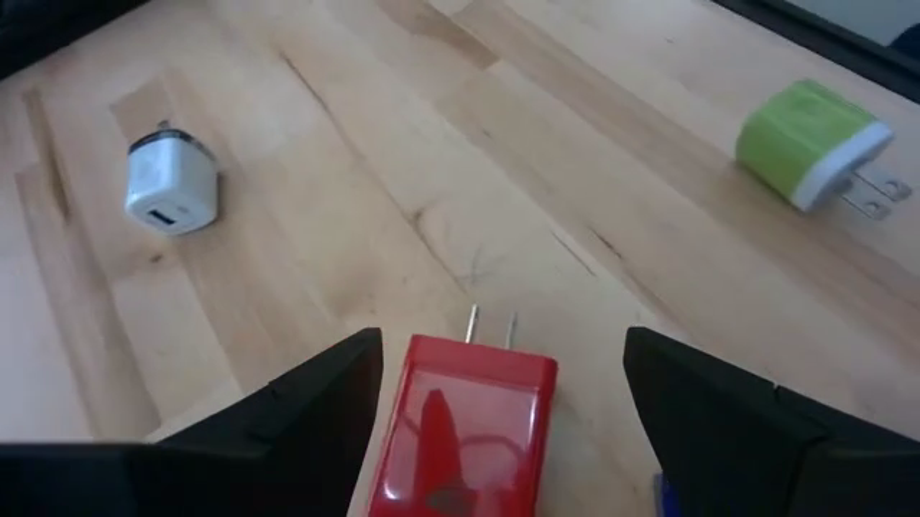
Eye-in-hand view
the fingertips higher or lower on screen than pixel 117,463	Higher
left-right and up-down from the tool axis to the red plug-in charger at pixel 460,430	Left 0.4 inches / down 1.2 inches
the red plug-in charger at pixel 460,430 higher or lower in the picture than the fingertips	Lower
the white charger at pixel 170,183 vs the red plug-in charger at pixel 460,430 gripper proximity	The red plug-in charger
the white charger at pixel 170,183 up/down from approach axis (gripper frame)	Up 0.9 inches
